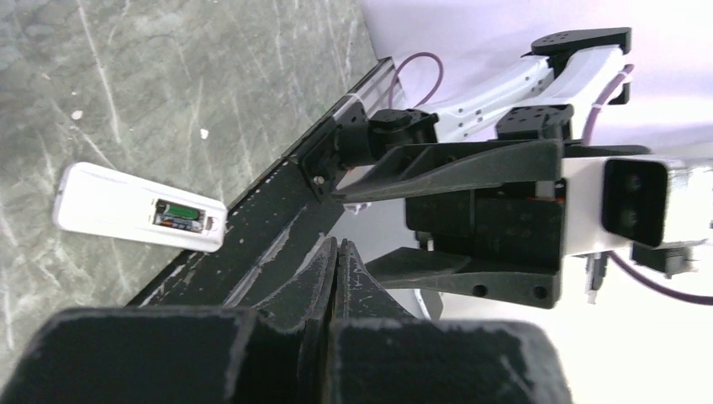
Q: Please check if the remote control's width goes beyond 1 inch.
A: Yes
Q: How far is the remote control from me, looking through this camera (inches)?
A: 10.5 inches
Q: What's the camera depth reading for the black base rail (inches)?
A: 17.1 inches
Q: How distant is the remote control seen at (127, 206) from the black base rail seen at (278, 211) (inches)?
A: 7.2 inches
